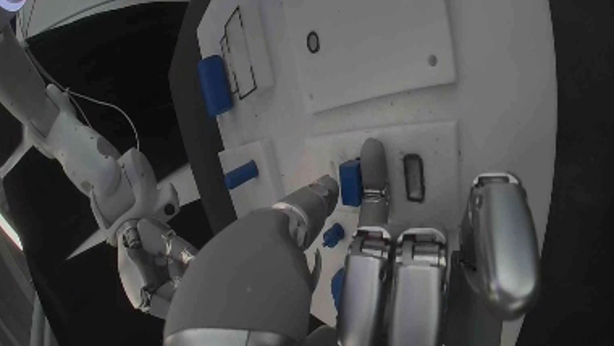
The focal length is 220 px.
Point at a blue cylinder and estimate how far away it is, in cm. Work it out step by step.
Location: (214, 84)
Edge pixels: (208, 56), (220, 111)
Size in the image = √((220 − 208)² + (111 − 56)²) = 56 px
Actual size ≈ 5.7 cm
Distance = focal length × actual size ÷ size in the image = 220 × 5.7 ÷ 56 = 22.4 cm
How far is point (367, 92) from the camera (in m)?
0.12
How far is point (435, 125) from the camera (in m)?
0.10
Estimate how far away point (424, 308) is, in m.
0.06
